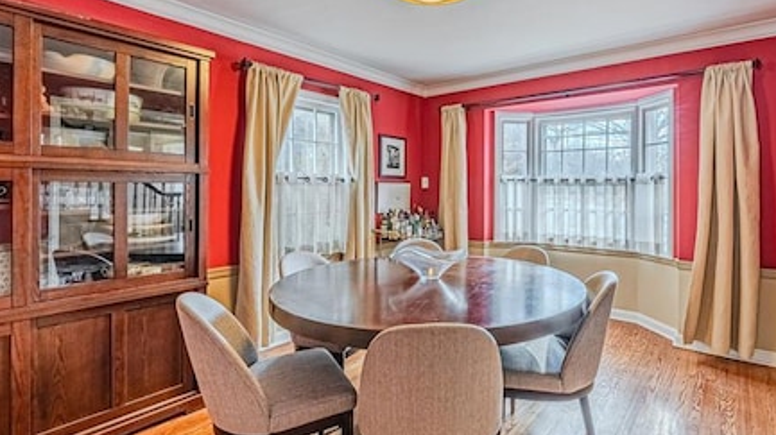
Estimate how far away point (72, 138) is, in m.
2.17
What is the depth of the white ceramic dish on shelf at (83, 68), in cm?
218.9
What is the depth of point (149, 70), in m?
2.44
